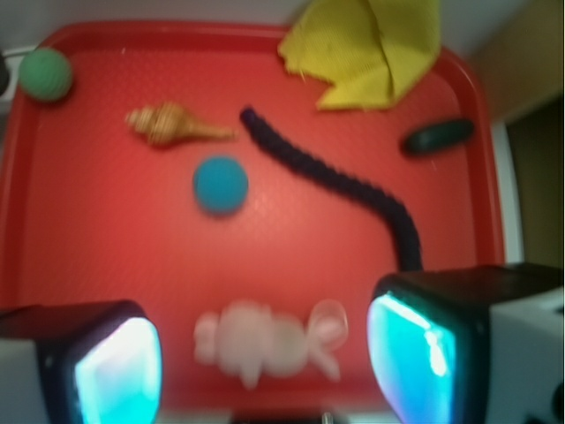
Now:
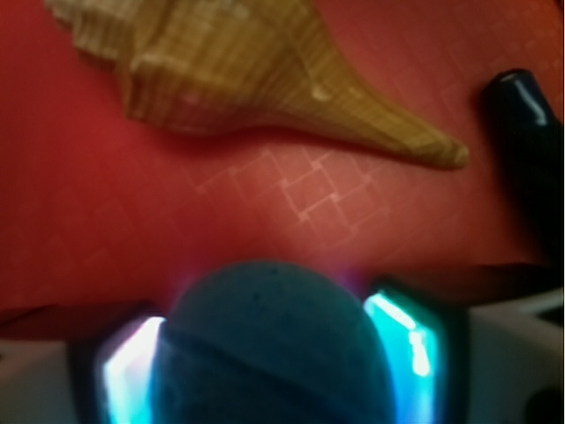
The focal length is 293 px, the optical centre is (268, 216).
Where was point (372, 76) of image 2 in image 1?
[210, 119]
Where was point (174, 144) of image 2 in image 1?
[156, 149]
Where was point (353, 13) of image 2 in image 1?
[201, 103]
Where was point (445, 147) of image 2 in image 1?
[232, 133]
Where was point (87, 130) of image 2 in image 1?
[129, 150]
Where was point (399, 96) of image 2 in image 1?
[218, 123]
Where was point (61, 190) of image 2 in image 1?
[124, 169]
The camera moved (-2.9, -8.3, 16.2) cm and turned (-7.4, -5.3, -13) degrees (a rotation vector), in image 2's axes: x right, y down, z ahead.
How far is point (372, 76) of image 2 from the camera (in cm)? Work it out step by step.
Match in image 1: (210, 119)
Lens distortion: small
Corrected for the turn = (210, 119) rotated by (7.4, 5.3, 13) degrees = (264, 68)
Shift in x = 264 - 372 = -108 px
Pixels from centre = 264 - 268 = -4 px
Depth = (focal length * move right - pixels from centre * move ahead) / shift = (293 * (-2.9) - (-4) * 16.2) / (-108) = (-849.7 - (-64.8)) / (-108) = -784.9 / (-108) = 7.3 cm
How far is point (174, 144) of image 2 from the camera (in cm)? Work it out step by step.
Match in image 1: (156, 149)
Lens distortion: small
Corrected for the turn = (156, 149) rotated by (7.4, 5.3, 13) degrees = (204, 89)
Shift in y = 89 - 144 = -55 px
Pixels from centre = 89 - 216 = -127 px
Depth = (focal length * move down - pixels from centre * move ahead) / shift = (293 * (-8.3) - (-127) * 16.2) / (-55) = (-2431.9 - (-2057.4)) / (-55) = -374.5 / (-55) = 6.8 cm
